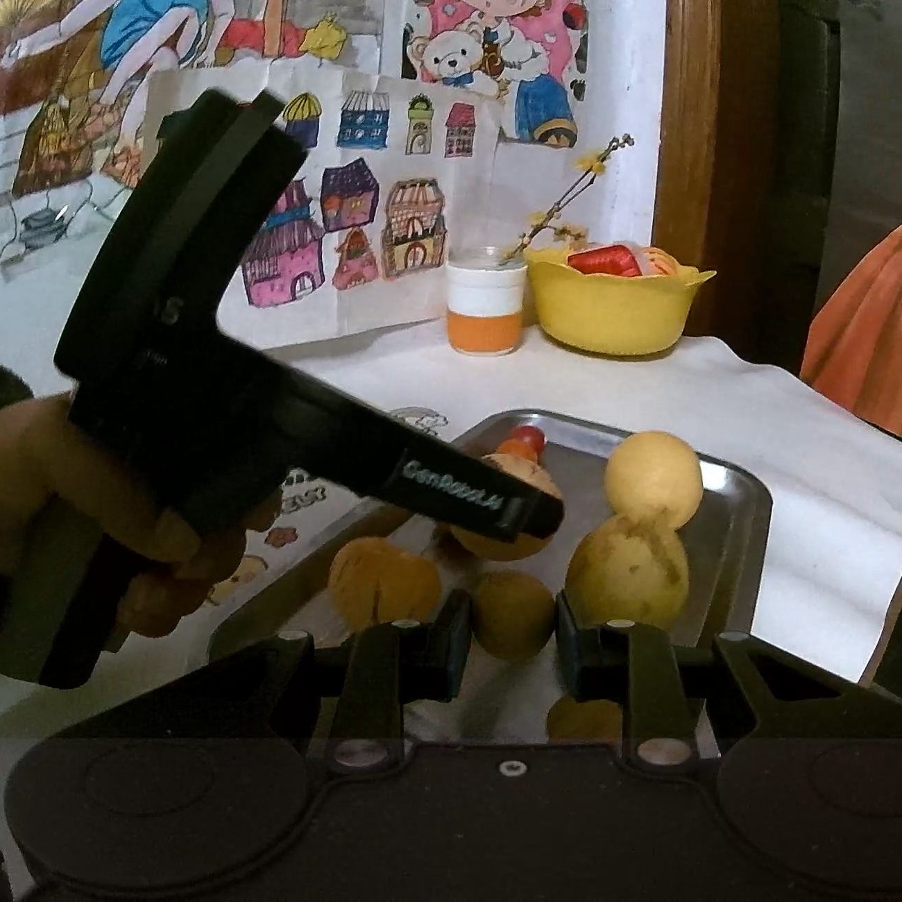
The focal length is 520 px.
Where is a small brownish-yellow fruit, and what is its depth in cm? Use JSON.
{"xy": [513, 621], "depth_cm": 13.4}
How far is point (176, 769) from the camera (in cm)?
4.5
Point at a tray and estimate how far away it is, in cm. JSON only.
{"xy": [749, 500], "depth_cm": 30.6}
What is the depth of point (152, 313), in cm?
8.8
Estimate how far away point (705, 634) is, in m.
0.216
